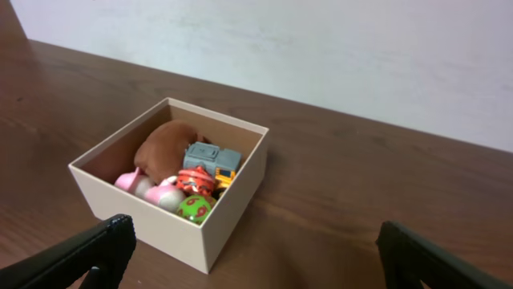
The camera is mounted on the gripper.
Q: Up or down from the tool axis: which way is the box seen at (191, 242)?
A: down
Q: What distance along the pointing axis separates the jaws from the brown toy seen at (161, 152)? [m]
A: 0.251m
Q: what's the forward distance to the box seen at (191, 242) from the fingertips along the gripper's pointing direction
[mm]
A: 137mm
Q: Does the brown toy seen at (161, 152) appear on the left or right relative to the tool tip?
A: left
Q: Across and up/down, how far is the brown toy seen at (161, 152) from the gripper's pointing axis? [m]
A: left 0.131m, down 0.091m
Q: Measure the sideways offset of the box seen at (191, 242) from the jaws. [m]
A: left 0.068m
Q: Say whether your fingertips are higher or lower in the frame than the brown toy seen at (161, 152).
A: lower
